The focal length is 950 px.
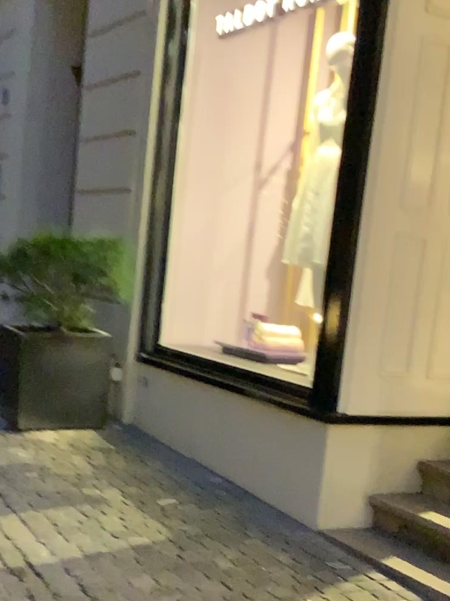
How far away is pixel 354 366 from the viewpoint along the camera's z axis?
4503 mm

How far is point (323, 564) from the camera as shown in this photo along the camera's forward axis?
3956mm

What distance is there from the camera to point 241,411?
4.92 metres

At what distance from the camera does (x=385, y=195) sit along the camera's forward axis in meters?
4.49

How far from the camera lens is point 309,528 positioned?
4419mm

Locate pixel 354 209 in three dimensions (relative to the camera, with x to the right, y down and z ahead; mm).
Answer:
(585, -410, 4423)

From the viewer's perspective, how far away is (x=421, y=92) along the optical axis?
455 cm

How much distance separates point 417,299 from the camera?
4.67 m

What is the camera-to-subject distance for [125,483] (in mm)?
4900

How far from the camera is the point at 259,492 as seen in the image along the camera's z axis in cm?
468
